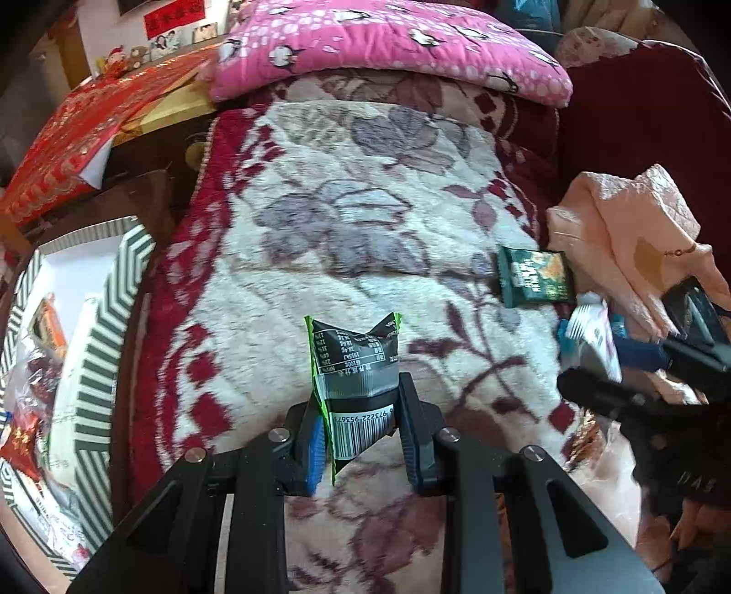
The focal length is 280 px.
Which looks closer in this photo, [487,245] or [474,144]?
[487,245]

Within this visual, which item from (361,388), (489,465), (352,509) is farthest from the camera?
(352,509)

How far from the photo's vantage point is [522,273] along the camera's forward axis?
211mm

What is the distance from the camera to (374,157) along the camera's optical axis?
0.27 meters

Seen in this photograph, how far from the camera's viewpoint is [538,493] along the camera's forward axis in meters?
0.05

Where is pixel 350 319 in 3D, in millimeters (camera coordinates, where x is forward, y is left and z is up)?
(188, 10, -8)

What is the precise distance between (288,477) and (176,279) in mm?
205

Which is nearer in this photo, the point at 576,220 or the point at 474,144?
the point at 576,220

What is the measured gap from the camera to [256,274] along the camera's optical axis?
19.5 centimetres

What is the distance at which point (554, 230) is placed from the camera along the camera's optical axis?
24.7cm

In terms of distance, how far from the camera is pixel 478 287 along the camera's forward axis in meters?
0.21

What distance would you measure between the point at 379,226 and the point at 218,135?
254 millimetres

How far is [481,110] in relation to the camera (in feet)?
1.01

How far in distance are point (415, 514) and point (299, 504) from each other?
71 millimetres

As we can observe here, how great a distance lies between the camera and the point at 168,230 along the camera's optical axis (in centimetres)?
23.1

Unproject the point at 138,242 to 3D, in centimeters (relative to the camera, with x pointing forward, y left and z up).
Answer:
(16.9, 18.4, 5.3)

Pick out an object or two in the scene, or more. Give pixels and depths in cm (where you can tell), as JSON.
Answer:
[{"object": "red tablecloth", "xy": [82, 137]}, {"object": "pink penguin pillow", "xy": [388, 41]}, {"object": "striped box", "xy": [87, 365]}, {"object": "floral blanket", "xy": [347, 219], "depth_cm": 22.6}]

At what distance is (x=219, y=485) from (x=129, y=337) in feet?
0.59
